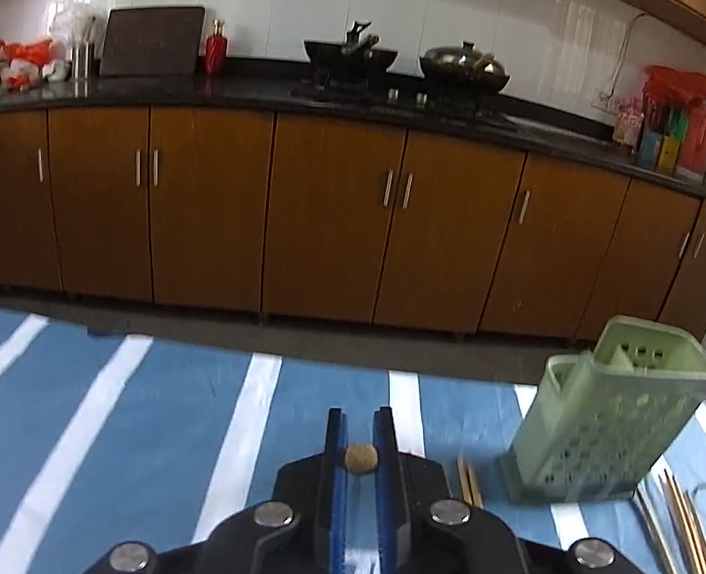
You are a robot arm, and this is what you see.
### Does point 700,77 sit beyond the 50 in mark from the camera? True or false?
true

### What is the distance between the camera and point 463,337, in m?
about 1.705 m

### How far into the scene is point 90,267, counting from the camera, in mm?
about 1441 mm

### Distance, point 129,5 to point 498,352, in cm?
about 203.6 cm

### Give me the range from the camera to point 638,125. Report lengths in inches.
about 67.0 in

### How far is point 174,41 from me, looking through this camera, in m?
about 1.555 m

